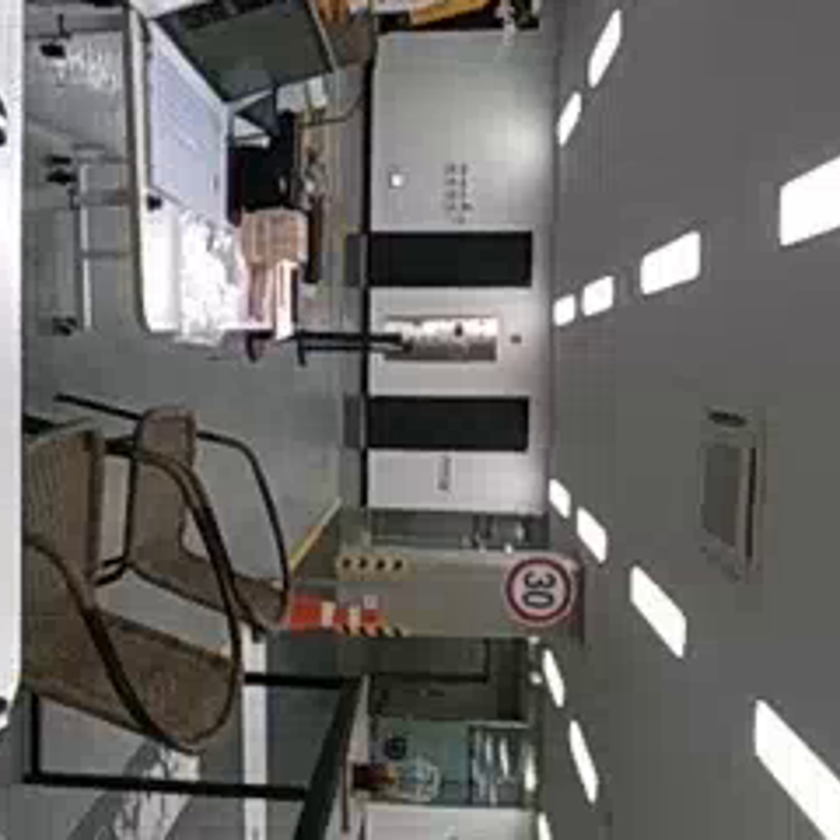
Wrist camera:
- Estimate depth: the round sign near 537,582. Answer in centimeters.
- 479.0 centimeters
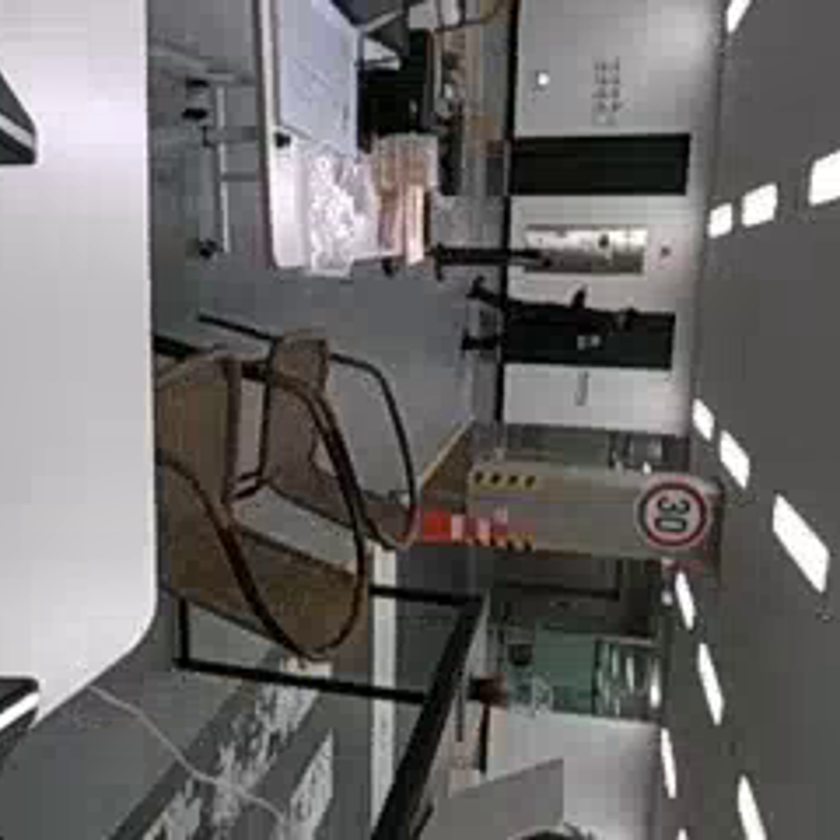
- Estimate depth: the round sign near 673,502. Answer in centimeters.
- 470.1 centimeters
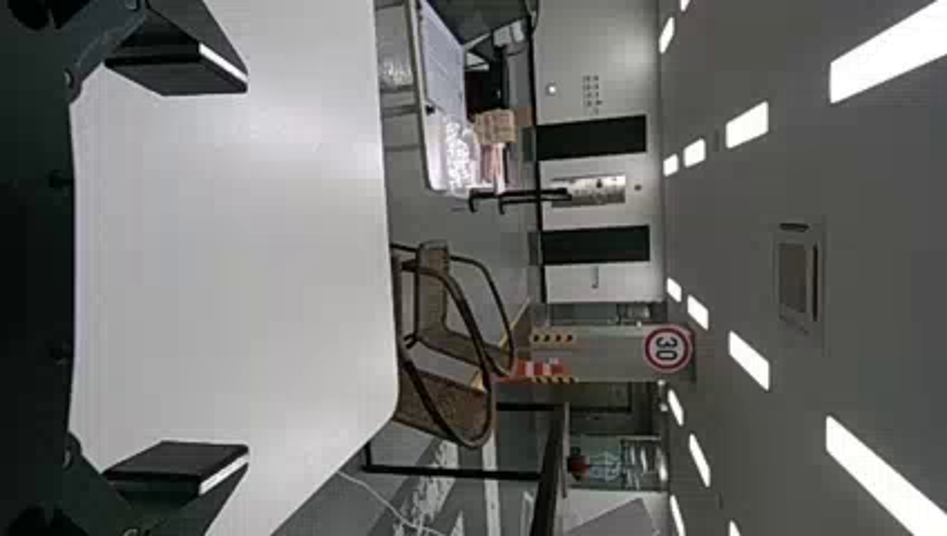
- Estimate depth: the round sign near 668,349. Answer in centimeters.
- 465.0 centimeters
